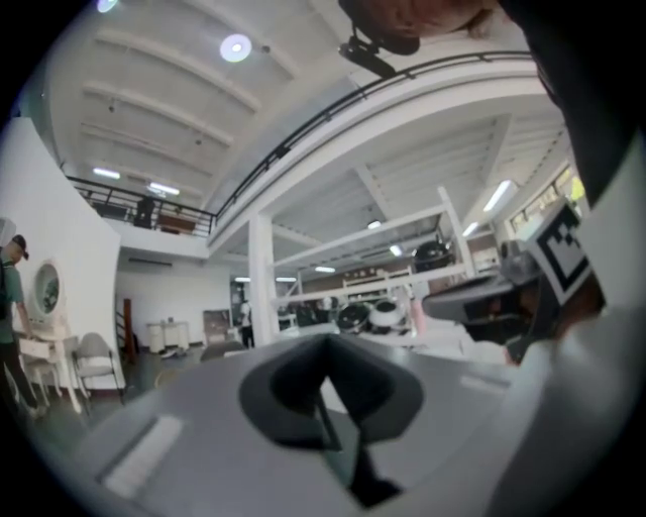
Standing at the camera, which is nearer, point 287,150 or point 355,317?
point 355,317

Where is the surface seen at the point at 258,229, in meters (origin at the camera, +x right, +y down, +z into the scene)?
(-0.855, -0.378, 1.907)

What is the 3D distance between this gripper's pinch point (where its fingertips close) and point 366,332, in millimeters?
1297

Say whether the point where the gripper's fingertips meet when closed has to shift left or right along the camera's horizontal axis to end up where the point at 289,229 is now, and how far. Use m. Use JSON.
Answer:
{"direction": "left", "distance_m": 0.714}

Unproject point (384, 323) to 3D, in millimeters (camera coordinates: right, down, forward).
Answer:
(474, 512, 1077)

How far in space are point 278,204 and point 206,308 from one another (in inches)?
158.60

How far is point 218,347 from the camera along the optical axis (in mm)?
969

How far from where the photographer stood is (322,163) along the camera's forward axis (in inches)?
54.02

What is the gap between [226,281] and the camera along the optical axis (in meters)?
4.432

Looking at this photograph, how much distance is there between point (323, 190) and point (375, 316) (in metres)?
1.817

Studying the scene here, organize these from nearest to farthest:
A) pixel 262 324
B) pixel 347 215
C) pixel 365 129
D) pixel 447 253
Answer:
pixel 447 253
pixel 365 129
pixel 262 324
pixel 347 215

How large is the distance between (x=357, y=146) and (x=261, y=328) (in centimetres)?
214.0

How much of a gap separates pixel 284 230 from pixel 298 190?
1398 mm

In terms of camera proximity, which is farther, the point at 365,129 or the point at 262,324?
the point at 262,324

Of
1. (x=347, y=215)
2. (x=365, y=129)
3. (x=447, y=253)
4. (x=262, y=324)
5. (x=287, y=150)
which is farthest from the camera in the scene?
(x=347, y=215)

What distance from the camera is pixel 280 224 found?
113.13 inches

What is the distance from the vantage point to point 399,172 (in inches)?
71.37

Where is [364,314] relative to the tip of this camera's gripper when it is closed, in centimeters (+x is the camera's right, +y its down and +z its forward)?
(36.7, 45.6, 117.9)

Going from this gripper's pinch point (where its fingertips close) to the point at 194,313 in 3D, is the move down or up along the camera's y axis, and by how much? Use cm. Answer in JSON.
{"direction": "down", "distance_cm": 150.3}

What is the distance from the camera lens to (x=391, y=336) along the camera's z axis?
99.2cm

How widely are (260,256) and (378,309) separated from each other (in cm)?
147.1

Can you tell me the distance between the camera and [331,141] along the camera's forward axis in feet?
4.398

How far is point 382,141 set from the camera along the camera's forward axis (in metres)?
1.133

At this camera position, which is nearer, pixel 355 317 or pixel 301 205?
pixel 355 317

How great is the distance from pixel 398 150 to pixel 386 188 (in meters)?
0.689

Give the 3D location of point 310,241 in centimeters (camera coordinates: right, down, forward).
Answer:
(-30.9, -39.2, 361.8)

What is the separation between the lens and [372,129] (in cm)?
108.7
